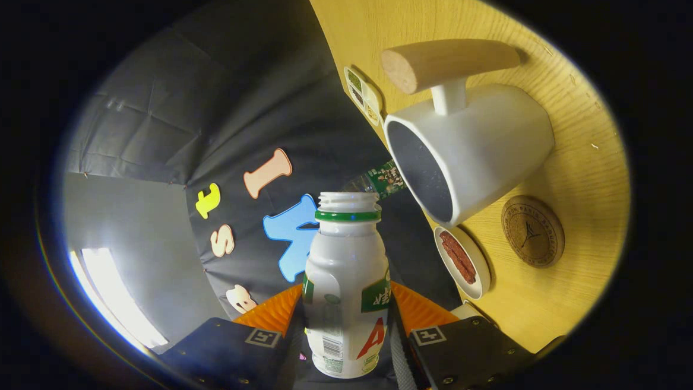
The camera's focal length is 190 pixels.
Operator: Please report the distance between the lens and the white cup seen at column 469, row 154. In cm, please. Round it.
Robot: 6 cm.
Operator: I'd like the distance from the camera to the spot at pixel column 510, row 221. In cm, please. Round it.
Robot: Around 16 cm.
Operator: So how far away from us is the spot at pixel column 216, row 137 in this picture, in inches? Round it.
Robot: It's 36 in away.
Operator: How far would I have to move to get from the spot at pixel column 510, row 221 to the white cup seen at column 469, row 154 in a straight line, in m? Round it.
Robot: They're about 0.18 m apart.
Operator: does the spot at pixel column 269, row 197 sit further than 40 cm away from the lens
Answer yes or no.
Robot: Yes
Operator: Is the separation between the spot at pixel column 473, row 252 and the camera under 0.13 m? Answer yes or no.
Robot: No
